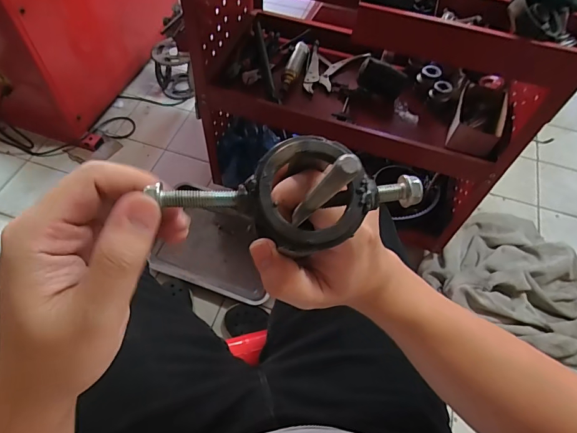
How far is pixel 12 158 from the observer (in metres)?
1.183

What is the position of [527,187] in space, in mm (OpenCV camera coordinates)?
(727, -89, 1220)

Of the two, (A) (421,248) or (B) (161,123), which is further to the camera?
(B) (161,123)

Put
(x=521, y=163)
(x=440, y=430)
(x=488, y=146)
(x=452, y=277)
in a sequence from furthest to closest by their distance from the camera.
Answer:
(x=521, y=163) → (x=452, y=277) → (x=488, y=146) → (x=440, y=430)

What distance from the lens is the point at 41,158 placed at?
3.864ft

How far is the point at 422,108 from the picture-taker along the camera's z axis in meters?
0.898

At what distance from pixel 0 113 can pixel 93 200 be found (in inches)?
48.99

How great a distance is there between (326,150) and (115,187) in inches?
3.69

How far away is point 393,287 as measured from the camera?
266 millimetres

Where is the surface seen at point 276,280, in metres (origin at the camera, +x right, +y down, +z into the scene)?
(-0.007, 0.034, 0.204)

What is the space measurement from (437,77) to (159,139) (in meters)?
0.851

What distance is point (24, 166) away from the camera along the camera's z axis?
115.8 centimetres

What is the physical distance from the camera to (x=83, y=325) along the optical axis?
0.150m

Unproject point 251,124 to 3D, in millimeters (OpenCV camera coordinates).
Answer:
(-107, -257, 1067)

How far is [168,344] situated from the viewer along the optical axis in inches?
17.94

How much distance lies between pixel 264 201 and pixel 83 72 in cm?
147.3

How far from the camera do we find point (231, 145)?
103.1cm

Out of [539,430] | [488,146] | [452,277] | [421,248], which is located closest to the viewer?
[539,430]

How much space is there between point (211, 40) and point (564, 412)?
0.831 m

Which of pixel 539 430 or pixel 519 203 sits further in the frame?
pixel 519 203

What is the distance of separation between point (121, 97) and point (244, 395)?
1.228 meters

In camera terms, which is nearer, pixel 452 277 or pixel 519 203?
pixel 452 277

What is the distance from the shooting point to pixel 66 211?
0.156 metres
